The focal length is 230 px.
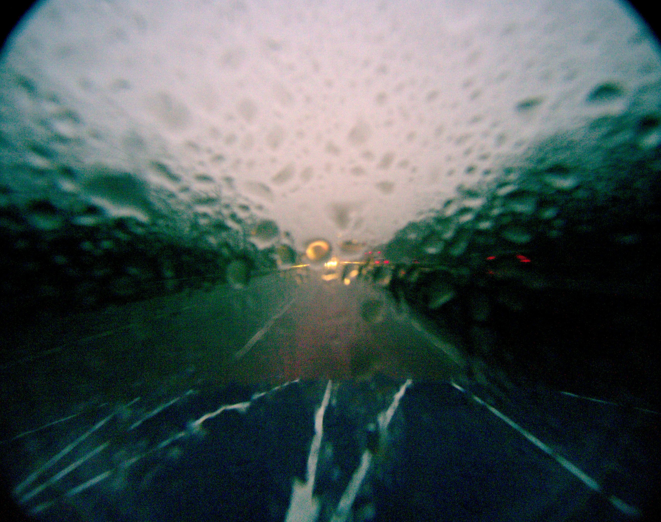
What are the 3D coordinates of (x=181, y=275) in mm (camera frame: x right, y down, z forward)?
(-23826, 1833, 36919)

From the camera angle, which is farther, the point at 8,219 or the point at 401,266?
the point at 8,219

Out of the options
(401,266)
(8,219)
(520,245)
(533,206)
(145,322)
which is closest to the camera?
(145,322)

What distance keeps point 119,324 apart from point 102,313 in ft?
9.56

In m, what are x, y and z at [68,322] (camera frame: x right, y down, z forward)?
(-8.66, 1.93, 7.64)

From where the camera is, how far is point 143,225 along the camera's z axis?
37.0m

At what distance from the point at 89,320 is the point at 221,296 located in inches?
199

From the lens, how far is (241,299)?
11.1m

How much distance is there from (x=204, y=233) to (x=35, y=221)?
4007cm

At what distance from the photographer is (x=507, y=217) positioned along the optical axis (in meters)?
44.7

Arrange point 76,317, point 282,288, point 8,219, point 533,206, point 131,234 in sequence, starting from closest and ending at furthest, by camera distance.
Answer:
point 76,317 < point 282,288 < point 8,219 < point 131,234 < point 533,206

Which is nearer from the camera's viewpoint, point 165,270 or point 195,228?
point 165,270

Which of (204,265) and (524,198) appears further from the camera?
(204,265)

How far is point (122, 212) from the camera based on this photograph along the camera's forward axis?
43.4 meters

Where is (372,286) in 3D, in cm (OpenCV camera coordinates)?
(263, 144, 1487)

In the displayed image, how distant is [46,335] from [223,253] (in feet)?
174

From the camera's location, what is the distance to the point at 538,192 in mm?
44752

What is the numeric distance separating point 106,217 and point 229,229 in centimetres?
2924

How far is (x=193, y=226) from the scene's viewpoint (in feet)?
195

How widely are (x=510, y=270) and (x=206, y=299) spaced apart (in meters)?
17.0

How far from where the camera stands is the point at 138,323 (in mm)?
7003

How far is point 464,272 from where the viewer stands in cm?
668

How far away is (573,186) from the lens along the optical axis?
39487 mm
